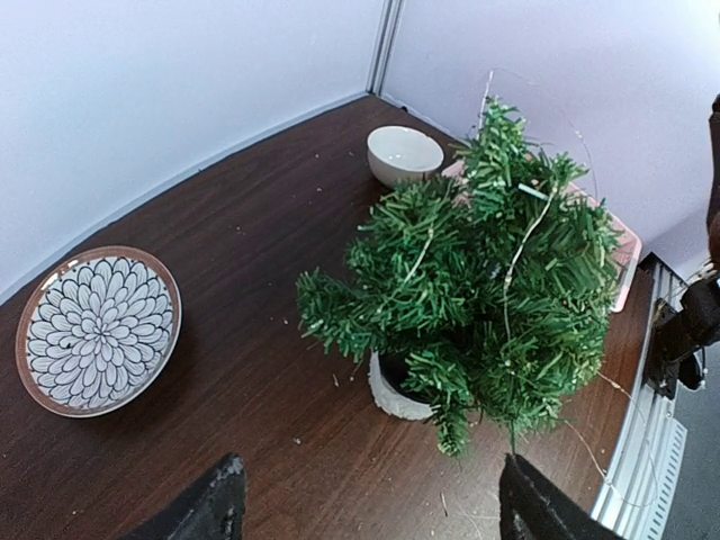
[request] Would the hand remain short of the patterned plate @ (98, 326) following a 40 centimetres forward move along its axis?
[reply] No.
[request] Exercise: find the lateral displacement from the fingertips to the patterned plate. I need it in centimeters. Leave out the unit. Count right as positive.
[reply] -30.5
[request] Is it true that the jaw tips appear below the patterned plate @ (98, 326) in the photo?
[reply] Yes.
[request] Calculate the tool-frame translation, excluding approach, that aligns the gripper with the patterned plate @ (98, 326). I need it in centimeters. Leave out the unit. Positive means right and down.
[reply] [-30.5, 10.1]
